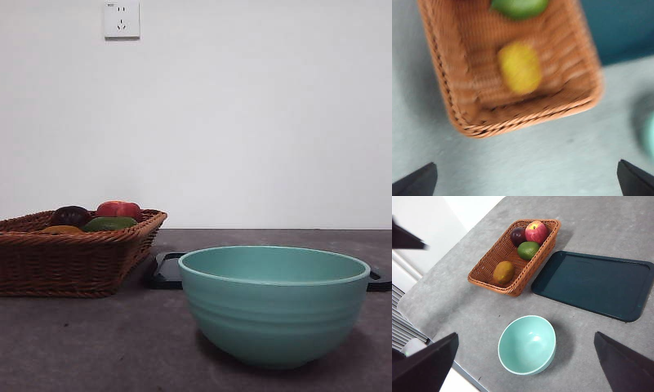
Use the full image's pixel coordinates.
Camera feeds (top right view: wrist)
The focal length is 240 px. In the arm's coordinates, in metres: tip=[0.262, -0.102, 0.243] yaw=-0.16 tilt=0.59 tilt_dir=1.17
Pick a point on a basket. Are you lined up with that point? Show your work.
Basket: at (479, 66)
Spot straight below the gripper: (504, 163)
Gap right in the picture ~ -0.038 m
Gap up in the picture ~ 0.136 m
Picture right, in the arm's axes = (cos(yaw), sin(yaw)) = (cos(-0.16), sin(-0.16)) = (0.987, -0.159)
Picture up, in the arm's axes = (-sin(yaw), cos(yaw)) = (0.159, 0.987)
Move = gap right * picture right + gap up * picture up = -0.038 * (0.987, -0.159) + 0.136 * (0.159, 0.987) = (-0.016, 0.140) m
New position = tip + move = (0.262, -0.102) + (-0.016, 0.140) = (0.246, 0.038) m
Distance to move = sqrt((-0.016)**2 + 0.140**2) = 0.141 m
Lined up (within 0.02 m)? 0.141 >= 0.02, so no
